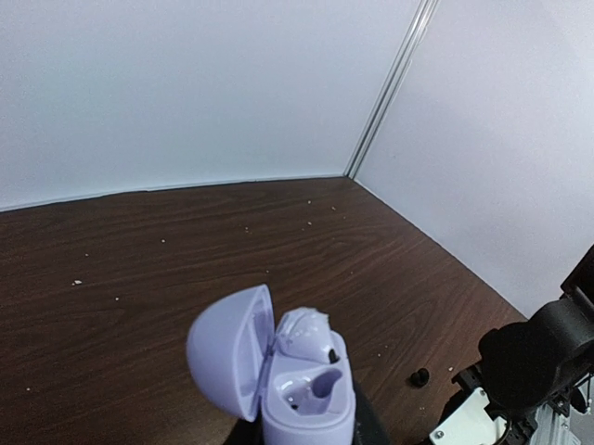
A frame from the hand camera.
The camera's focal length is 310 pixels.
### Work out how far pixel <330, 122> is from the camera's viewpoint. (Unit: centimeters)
75.7

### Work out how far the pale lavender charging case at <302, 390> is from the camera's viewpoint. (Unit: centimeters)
6.9

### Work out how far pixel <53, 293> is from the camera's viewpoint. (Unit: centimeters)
26.3

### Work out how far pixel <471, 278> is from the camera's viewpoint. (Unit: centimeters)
66.1

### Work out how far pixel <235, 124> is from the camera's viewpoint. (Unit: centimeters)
56.7

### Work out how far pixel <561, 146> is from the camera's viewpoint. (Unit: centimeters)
54.3

